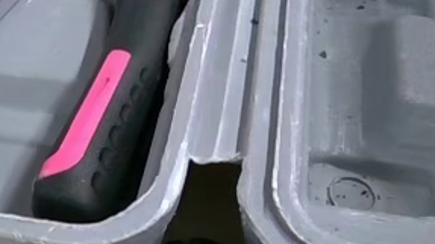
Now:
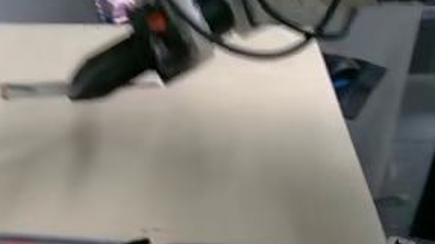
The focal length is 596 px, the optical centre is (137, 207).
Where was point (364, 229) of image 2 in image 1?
out of view
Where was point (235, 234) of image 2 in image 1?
out of view
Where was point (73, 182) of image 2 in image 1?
out of view
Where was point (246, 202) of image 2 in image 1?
out of view
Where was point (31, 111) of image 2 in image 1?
out of view
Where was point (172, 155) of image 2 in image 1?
out of view
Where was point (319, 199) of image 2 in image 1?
out of view
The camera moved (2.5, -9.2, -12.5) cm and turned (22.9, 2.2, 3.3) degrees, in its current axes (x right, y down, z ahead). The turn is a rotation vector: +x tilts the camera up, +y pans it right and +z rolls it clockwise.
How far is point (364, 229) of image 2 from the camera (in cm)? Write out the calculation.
Same point in image 1: out of view, so can't triangulate
Estimated depth ≈ 38.2 cm
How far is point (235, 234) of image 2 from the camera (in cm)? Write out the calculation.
Same point in image 1: out of view, so can't triangulate
Estimated depth ≈ 38.2 cm
